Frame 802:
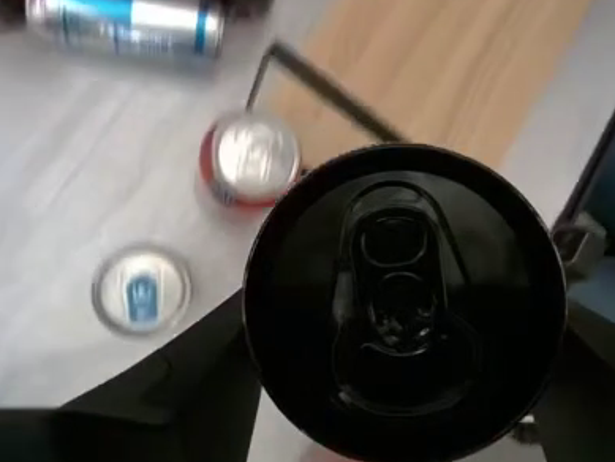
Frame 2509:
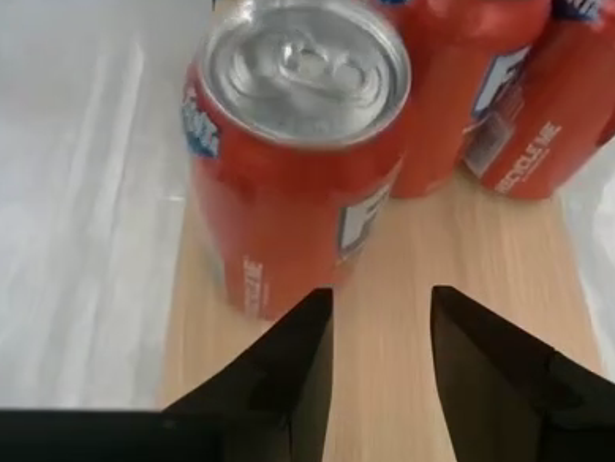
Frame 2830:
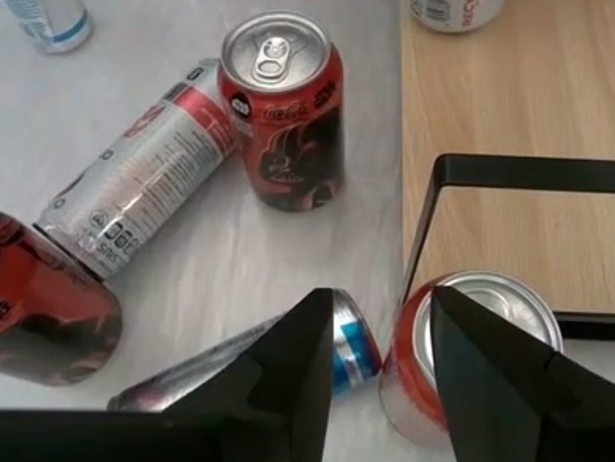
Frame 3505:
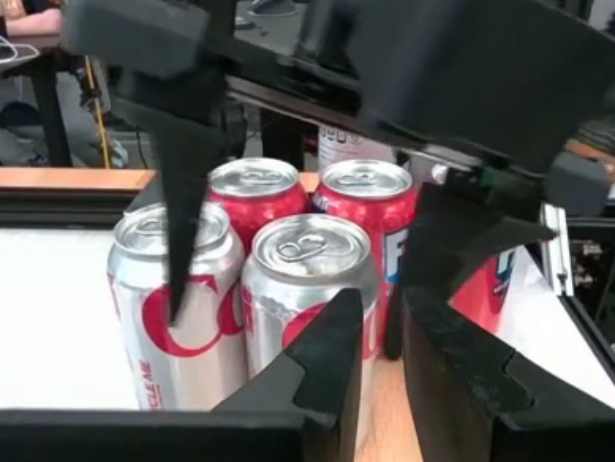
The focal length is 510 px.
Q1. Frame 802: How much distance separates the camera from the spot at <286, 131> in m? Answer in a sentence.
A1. The estimated depth of the spot at <286, 131> from the camera is 0.325 metres.

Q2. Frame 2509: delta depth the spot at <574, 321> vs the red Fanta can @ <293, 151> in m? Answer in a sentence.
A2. The camera's distance to the spot at <574, 321> is greater than its distance to the red Fanta can @ <293, 151> by 0.123 metres.

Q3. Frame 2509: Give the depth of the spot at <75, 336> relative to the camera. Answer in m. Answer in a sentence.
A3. The range from the camera to the spot at <75, 336> is 0.261 metres.

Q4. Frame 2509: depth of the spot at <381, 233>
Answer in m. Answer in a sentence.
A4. The z-distance from the camera to the spot at <381, 233> is 0.249 metres.

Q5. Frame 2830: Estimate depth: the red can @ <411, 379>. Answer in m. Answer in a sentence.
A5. The camera is separated from the red can @ <411, 379> by 0.192 metres.

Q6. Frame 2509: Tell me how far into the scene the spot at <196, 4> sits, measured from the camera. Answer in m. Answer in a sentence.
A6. Relative to the camera, the spot at <196, 4> sits at a depth of 0.374 metres.

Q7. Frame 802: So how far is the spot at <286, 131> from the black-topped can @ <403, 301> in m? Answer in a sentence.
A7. The direct distance between the spot at <286, 131> and the black-topped can @ <403, 301> works out to 0.250 metres.

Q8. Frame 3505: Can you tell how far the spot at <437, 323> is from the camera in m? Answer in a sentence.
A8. Along the camera's viewing axis, the spot at <437, 323> is 0.085 metres out.

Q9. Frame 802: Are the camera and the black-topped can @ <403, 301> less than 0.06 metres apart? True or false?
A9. false

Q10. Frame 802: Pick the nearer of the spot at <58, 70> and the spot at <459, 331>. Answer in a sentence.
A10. Comparing how far the spot at <58, 70> and the spot at <459, 331> are from the camera, the nearer is the spot at <459, 331>.

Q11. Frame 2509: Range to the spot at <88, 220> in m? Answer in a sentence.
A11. By my estimate, the spot at <88, 220> is 0.289 metres from the camera.

